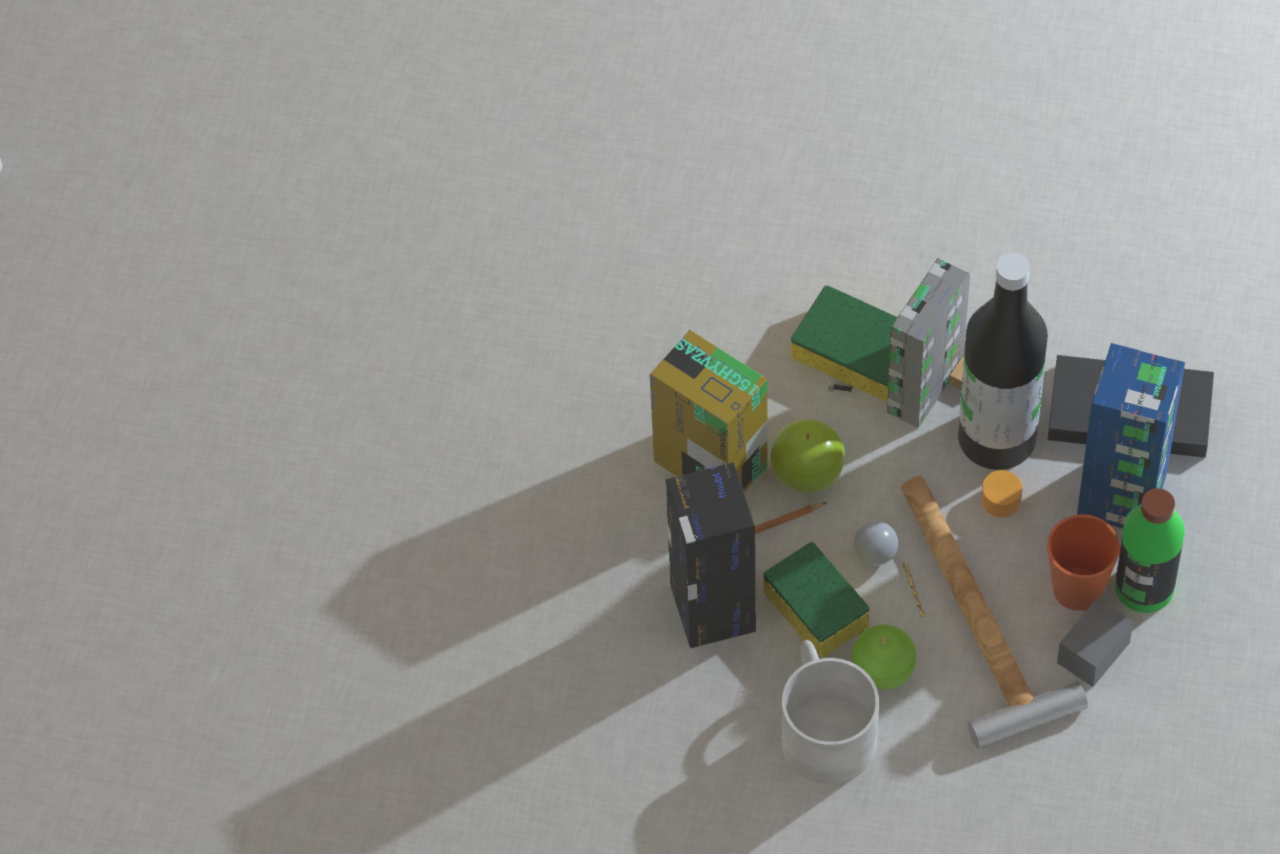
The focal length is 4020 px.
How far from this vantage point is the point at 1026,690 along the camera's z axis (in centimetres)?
372.9

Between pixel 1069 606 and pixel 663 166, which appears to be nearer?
pixel 1069 606

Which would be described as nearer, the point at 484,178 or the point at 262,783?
the point at 262,783

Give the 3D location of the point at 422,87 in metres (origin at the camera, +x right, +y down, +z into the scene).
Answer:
(-0.223, -0.349, 4.129)

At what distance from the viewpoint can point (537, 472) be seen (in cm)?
389.1

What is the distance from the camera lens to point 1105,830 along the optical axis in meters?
3.679

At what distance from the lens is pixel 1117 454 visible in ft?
12.235

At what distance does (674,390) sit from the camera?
3.745 metres

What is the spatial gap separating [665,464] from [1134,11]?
28.59 inches

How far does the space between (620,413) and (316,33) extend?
562 millimetres

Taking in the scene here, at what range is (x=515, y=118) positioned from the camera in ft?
13.471

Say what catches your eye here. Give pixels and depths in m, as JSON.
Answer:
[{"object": "sponge", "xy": [816, 599], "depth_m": 3.766}, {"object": "bottle", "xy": [1150, 553], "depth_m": 3.697}]

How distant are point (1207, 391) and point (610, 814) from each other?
0.721 m

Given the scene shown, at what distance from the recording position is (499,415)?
3.925 m

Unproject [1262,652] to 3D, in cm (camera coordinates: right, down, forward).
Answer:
(58.3, 21.1, 376.9)

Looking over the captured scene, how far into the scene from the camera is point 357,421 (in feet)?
12.881

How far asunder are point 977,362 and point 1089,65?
518mm
